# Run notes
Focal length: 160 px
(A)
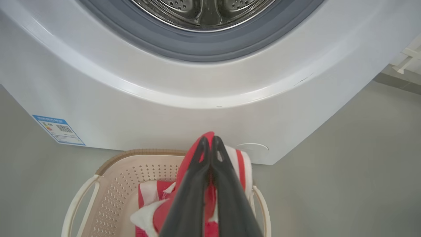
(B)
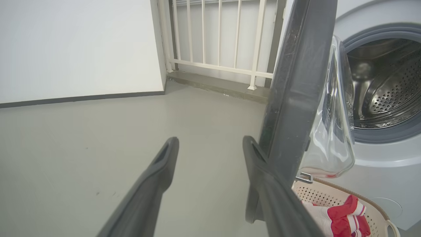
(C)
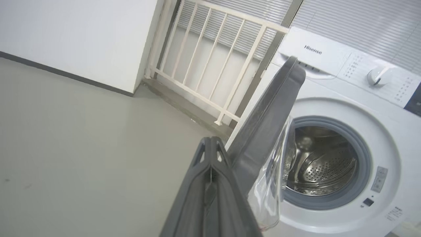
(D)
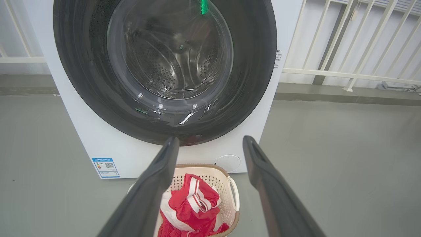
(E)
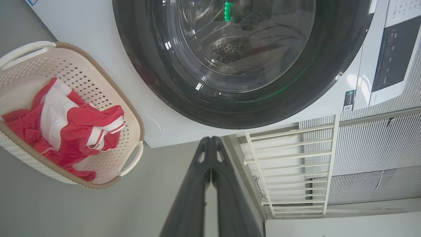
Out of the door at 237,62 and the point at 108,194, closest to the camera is the door at 237,62.
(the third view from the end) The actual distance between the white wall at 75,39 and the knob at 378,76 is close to 1.90 m.
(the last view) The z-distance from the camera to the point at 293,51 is 0.33 m.
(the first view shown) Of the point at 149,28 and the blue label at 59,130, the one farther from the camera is the blue label at 59,130.
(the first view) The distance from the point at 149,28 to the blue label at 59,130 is 0.32 m.
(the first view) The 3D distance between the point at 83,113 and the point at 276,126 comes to 0.37 m.
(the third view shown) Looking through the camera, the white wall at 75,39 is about 1.31 m away.
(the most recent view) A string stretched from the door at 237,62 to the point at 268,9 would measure 0.12 m.
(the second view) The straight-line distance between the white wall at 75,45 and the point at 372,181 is 2.06 m.
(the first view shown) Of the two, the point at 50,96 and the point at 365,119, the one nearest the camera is the point at 50,96.
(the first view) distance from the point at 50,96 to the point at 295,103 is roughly 0.41 m
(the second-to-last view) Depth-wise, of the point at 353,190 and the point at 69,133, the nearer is the point at 353,190.
